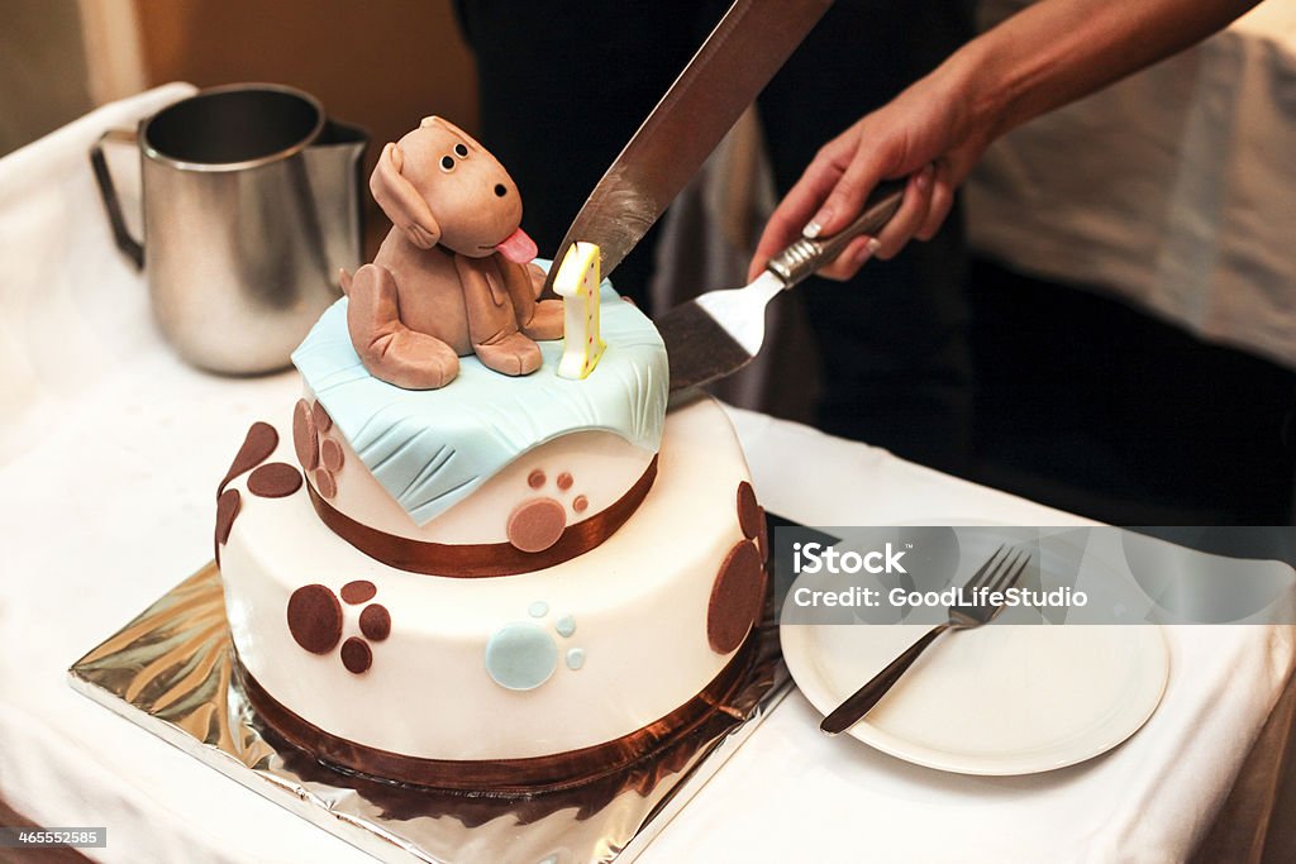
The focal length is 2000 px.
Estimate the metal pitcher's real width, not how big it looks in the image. approximately 0.161 meters
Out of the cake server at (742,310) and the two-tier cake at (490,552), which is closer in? the two-tier cake
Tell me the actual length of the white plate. approximately 0.182 meters
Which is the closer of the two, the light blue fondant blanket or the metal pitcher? the light blue fondant blanket
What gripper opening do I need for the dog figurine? approximately 0.090 meters
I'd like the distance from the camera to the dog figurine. approximately 0.923 meters
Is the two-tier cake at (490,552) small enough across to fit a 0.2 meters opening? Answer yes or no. no
